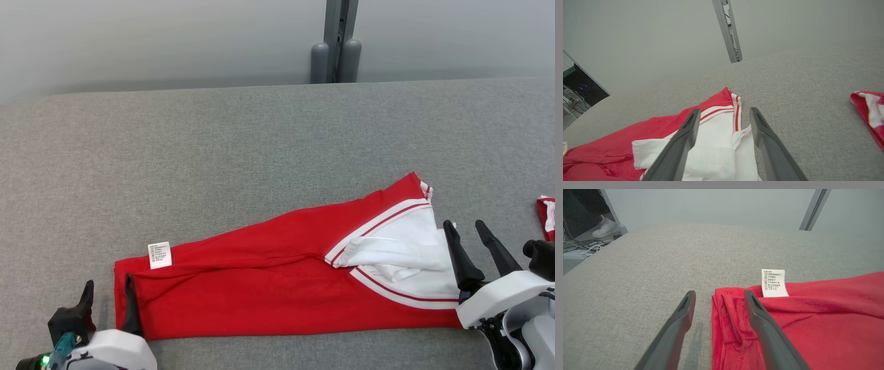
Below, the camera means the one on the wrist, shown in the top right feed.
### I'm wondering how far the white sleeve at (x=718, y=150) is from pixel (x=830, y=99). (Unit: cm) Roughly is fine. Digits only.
17

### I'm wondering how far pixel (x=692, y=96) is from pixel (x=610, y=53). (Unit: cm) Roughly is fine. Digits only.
77

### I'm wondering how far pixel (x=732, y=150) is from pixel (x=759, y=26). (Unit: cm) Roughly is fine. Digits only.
56

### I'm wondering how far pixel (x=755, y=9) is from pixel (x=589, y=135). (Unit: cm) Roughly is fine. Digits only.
70

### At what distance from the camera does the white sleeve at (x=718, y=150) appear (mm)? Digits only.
144

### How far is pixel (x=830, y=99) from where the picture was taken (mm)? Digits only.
168

